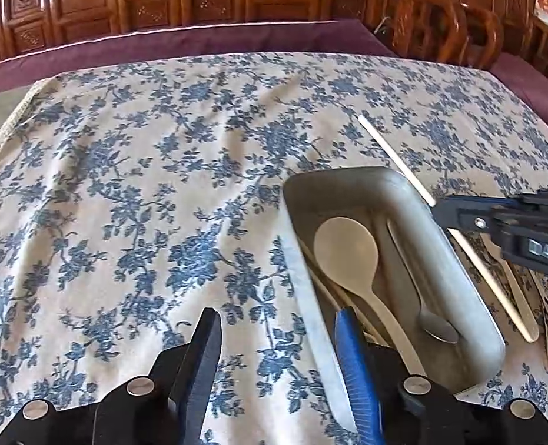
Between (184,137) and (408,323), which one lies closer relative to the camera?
(408,323)

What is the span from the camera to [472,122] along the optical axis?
0.52 metres

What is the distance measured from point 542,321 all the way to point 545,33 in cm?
154.6

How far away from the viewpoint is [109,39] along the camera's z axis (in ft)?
3.29

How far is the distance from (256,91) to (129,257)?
0.32m

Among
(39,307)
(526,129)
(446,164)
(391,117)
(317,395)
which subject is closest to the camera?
(317,395)

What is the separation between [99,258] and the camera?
0.994 feet

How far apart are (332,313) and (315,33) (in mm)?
1026

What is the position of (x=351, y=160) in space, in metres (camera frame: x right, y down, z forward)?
(0.091, -0.074, 0.417)

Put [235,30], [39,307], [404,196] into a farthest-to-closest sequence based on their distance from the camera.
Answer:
[235,30] > [404,196] > [39,307]

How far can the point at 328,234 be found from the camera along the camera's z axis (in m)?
0.30

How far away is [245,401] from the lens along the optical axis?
22.8 cm

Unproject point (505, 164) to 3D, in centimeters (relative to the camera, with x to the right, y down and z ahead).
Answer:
(33.6, -8.6, 44.4)

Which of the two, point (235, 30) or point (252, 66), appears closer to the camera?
point (252, 66)

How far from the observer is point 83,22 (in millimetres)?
1019

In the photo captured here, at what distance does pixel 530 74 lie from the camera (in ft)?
3.41

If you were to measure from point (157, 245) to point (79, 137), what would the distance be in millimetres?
230

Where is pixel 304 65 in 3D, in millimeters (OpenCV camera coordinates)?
(54, -279, 599)

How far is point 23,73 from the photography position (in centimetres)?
86.8

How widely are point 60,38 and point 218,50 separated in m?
0.67

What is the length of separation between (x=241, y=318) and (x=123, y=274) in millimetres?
113

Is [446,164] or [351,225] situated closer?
[351,225]

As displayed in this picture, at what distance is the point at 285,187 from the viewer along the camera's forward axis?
0.30 metres
